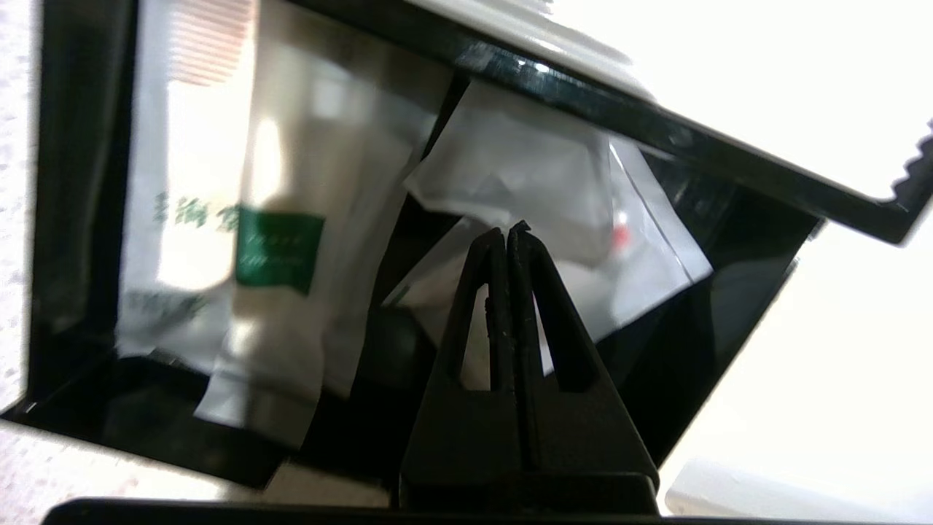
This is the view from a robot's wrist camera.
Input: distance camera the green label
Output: 15.0 cm
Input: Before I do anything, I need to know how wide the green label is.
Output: 2.4 cm
